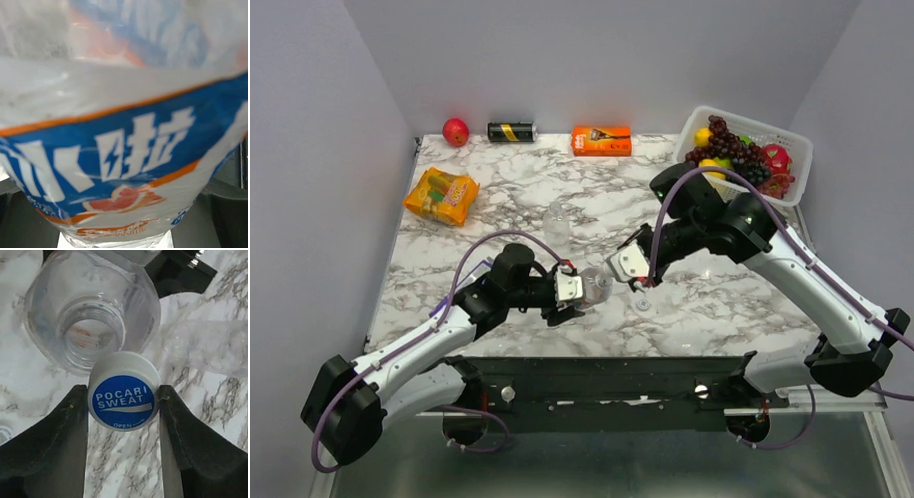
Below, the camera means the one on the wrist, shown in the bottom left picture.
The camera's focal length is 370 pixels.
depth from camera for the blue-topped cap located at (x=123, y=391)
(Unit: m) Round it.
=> about 0.14 m
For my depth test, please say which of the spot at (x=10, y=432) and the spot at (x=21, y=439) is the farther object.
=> the spot at (x=10, y=432)
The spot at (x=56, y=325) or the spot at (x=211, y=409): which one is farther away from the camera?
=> the spot at (x=211, y=409)
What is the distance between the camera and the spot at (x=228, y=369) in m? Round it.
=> about 0.38 m
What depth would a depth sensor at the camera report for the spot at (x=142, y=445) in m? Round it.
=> about 0.50 m
